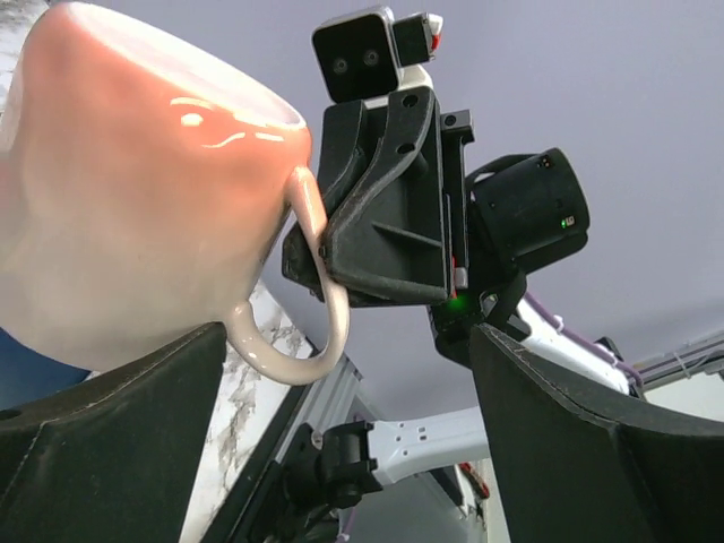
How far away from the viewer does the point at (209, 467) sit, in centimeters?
51.0 centimeters
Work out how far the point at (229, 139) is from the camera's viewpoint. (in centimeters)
11.3 centimeters
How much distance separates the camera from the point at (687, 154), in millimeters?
593 millimeters
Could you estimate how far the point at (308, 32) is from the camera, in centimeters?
65.3 centimeters
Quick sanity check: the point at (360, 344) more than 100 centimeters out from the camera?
nope
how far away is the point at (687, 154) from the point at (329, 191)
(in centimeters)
63.4 centimeters
